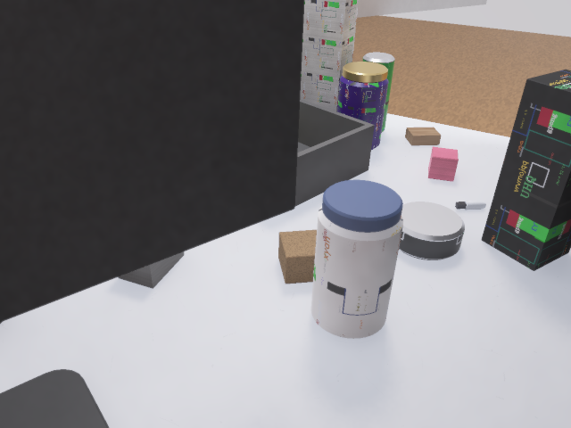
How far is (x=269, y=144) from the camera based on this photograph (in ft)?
1.195

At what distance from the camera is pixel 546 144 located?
542 millimetres

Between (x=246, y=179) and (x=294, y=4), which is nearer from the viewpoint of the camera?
(x=294, y=4)

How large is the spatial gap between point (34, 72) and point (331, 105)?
0.679 metres

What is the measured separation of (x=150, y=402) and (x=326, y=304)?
17.8 centimetres

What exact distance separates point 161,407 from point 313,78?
617 millimetres

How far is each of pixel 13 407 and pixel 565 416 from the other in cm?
45.1

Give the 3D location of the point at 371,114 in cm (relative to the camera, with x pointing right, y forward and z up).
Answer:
(13.7, 82.1, 15.8)

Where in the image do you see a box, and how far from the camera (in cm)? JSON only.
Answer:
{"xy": [553, 164], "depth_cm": 54.2}

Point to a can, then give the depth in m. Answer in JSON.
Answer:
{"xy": [430, 231], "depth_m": 0.598}

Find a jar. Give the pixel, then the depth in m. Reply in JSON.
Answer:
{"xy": [355, 257], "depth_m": 0.440}

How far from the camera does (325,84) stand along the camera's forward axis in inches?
34.28

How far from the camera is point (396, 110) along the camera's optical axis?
9.328ft

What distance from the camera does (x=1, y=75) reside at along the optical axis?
23.8cm

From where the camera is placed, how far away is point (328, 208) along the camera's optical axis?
43.8cm

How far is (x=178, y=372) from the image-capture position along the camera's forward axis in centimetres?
45.5

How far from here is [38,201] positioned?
27.6cm

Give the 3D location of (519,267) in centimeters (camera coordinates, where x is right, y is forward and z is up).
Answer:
(27.0, 60.4, -6.1)
